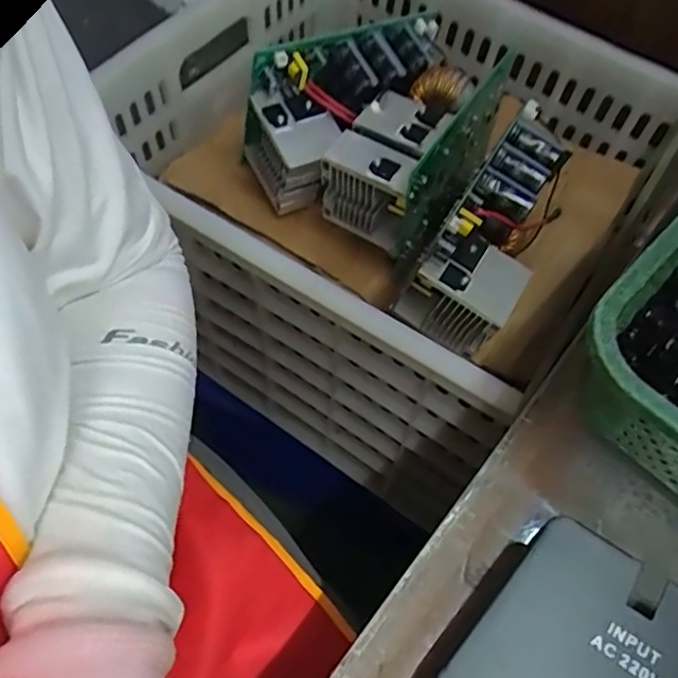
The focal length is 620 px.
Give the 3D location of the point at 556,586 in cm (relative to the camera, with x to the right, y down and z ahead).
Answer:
(9.3, 10.6, 26.3)

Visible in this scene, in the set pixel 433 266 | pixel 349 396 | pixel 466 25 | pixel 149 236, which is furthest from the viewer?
pixel 466 25

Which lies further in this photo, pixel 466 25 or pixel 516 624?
pixel 466 25

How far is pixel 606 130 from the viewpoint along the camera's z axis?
2.423ft

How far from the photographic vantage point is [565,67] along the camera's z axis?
0.712m

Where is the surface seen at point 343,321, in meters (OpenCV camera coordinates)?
(0.004, -0.013, 0.477)

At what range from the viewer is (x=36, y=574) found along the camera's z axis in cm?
22.3

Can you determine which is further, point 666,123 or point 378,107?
point 666,123

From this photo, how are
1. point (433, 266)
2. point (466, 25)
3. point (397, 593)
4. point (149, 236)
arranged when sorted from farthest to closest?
point (466, 25) → point (433, 266) → point (149, 236) → point (397, 593)

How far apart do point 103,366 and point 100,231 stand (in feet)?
0.204

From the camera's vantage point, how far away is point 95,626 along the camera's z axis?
8.09 inches

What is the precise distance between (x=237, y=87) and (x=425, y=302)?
42.5cm

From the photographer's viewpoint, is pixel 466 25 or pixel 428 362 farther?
pixel 466 25

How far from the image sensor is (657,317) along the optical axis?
0.322 meters

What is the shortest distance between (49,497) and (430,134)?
350mm

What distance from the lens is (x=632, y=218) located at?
0.708 m

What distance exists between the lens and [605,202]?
0.609m

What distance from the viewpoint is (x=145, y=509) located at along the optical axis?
250 millimetres

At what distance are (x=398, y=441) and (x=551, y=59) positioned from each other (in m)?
0.480

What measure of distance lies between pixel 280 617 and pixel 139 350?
22.2 cm

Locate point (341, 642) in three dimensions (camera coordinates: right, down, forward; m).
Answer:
(0.002, 0.201, 0.408)

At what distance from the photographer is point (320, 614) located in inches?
16.41

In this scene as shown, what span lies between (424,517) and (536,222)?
349mm
